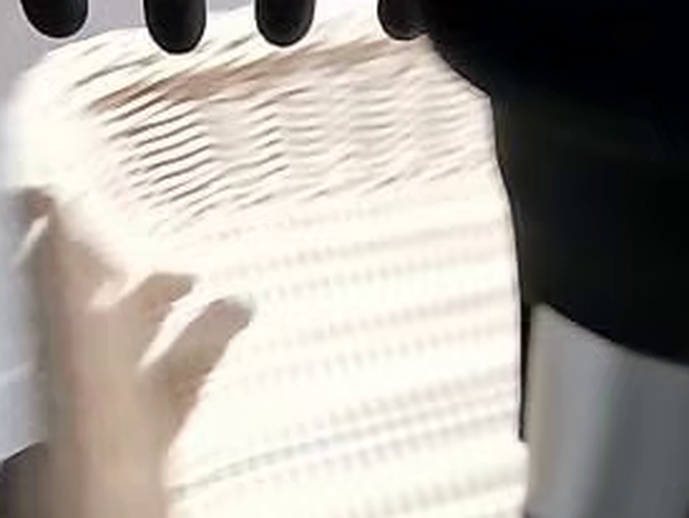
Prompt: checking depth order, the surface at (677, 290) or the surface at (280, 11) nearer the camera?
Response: the surface at (677, 290)

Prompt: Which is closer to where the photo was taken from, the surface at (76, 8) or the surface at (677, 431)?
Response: the surface at (677, 431)

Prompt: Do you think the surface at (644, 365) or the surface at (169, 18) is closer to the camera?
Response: the surface at (644, 365)

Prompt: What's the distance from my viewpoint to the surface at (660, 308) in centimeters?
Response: 7.1cm

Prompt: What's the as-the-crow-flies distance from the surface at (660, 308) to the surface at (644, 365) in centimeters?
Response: 0.7cm

